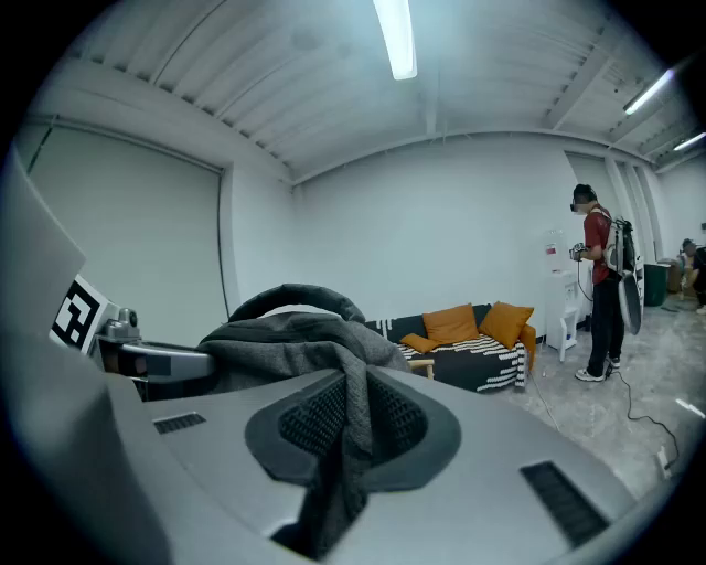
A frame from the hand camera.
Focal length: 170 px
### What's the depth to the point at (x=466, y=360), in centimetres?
The camera is 130.9 cm from the point at (x=466, y=360).

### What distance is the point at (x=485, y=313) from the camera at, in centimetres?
Depth: 178.7 cm.

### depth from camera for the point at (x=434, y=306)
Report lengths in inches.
Roughly 83.5 in from the viewpoint.

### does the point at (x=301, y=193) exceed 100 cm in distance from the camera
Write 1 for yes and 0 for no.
1

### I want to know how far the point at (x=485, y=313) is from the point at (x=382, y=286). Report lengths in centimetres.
Approximately 142.9 cm.

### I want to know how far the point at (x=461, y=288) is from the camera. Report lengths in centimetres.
Close to 200.3 cm.

